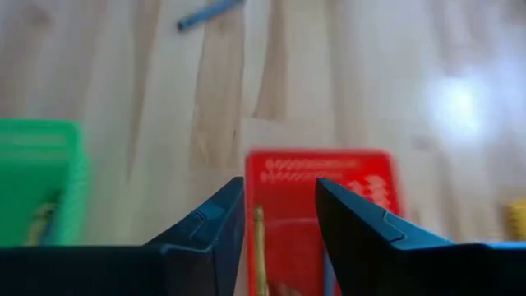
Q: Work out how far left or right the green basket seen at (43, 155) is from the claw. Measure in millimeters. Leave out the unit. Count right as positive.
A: -166
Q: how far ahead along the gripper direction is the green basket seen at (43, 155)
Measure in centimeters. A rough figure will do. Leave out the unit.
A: 8
